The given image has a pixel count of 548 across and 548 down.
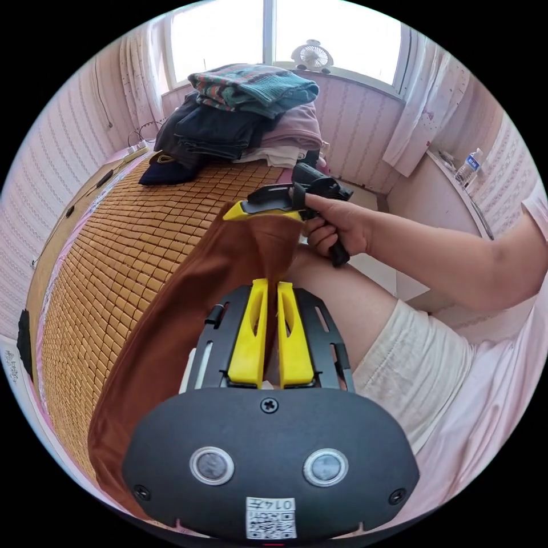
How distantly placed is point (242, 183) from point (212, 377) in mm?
446

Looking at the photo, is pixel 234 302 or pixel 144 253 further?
pixel 144 253

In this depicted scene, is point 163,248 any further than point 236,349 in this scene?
Yes

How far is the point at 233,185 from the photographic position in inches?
14.89

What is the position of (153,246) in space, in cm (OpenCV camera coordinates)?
(-27.3, -7.4, 29.1)

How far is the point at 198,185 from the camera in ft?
1.253

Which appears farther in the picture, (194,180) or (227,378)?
(194,180)

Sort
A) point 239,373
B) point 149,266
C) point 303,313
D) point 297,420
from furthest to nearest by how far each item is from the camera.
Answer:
point 149,266, point 303,313, point 239,373, point 297,420

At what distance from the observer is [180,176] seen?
1.280 ft

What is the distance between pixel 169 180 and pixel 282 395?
60.4 centimetres

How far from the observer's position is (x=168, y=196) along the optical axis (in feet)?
1.207

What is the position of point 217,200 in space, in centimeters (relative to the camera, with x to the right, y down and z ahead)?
(-14.6, -19.6, 35.3)

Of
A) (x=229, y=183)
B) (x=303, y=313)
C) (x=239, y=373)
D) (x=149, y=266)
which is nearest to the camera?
(x=239, y=373)

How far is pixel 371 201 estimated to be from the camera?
1181 millimetres

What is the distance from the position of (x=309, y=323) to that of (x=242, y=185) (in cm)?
41.6

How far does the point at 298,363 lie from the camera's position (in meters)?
0.065

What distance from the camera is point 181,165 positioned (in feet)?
1.309

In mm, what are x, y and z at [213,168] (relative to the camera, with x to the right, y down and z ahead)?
(-203, -360, 423)

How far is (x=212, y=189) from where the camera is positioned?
1.218 feet

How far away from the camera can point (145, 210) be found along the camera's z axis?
1.134 feet

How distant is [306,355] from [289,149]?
51.2cm

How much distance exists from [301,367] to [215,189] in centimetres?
44.9

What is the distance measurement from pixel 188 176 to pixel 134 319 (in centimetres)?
43.3
